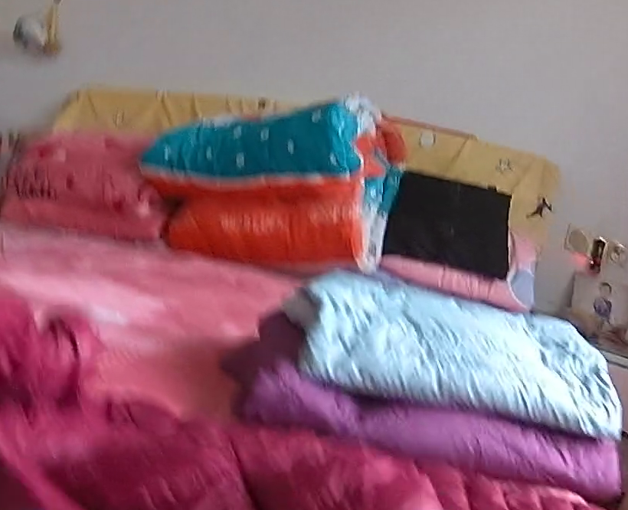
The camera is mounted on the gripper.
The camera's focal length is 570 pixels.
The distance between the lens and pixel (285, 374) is 0.609 meters.
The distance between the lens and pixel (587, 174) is 1.831 meters.
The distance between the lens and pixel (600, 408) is 0.649 meters.
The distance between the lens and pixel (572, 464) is 0.617 meters.
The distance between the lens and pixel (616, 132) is 1.789 meters.
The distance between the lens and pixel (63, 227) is 1.666 meters.
